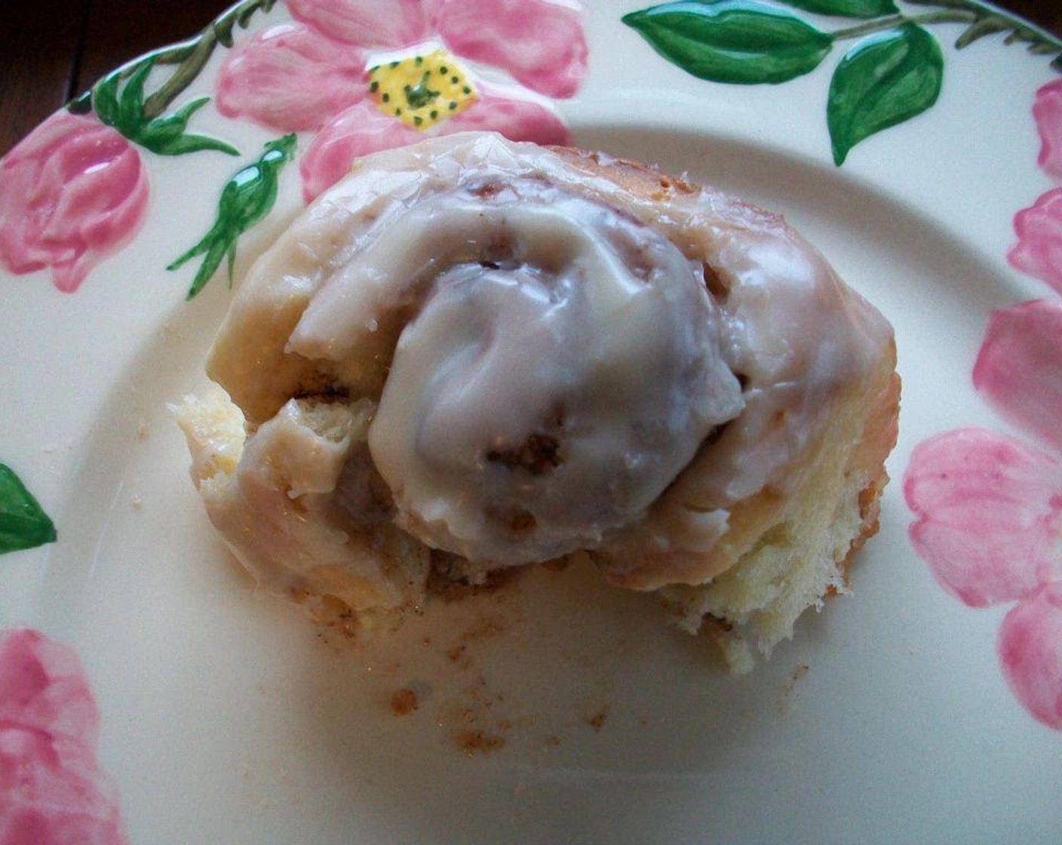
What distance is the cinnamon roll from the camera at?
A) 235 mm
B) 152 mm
A) 235 mm
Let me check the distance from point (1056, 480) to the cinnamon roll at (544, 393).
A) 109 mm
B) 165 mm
A) 109 mm
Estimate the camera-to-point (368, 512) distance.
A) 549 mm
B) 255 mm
B) 255 mm
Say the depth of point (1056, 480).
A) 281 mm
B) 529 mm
A) 281 mm
